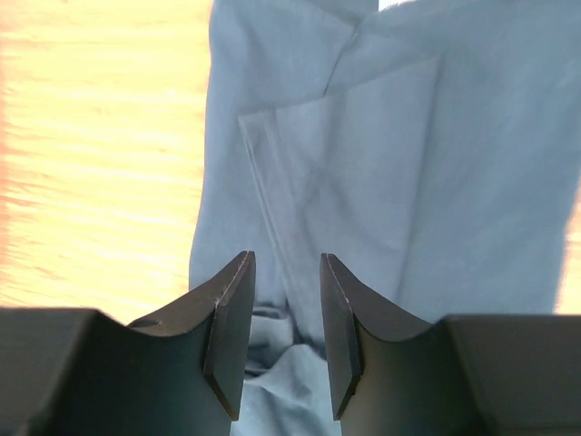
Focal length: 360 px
Input: What's the camera depth reading for the point at (x=395, y=312)?
Output: about 0.084m
Input: i need the depth for the point at (x=271, y=204)
Output: about 0.257m
Input: Which has the lower depth value, the point at (x=42, y=394) or the point at (x=556, y=49)?
Output: the point at (x=42, y=394)
Input: Along the viewing direction, how far away is the point at (x=62, y=67)?
Output: about 0.305m
